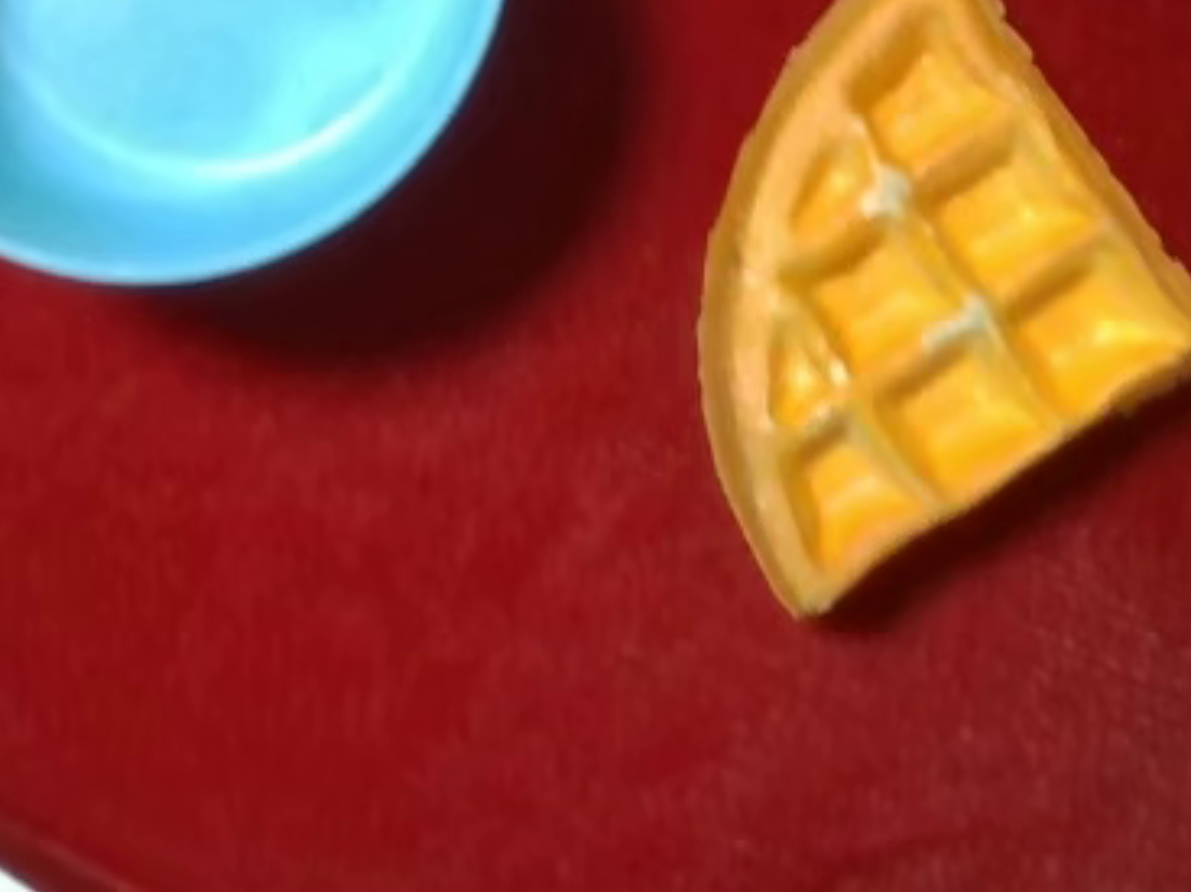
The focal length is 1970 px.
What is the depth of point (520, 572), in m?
0.363
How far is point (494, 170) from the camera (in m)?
0.351
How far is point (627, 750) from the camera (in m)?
0.366
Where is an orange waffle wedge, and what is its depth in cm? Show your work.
Location: (939, 290)
Edge pixels: (702, 387), (1082, 133)
Size in pixels = √((1082 - 702)² + (387 - 133)²) = 457 px
Physical size ≈ 7.1 cm
Distance from the camera = focal length × physical size / size in pixels = 1970 × 7.1 / 457 = 30.6 cm
